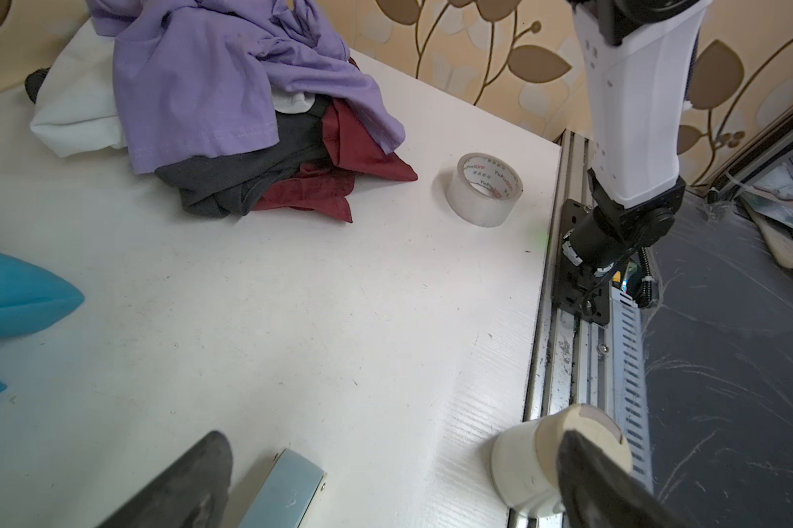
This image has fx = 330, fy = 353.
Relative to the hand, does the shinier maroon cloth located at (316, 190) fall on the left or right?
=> left
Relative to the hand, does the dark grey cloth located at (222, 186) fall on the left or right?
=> left
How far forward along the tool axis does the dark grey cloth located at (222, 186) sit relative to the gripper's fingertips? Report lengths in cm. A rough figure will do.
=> roughly 29 cm
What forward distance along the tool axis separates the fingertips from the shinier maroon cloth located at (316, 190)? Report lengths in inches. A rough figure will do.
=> roughly 14 in
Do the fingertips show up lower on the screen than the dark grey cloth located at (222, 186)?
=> yes
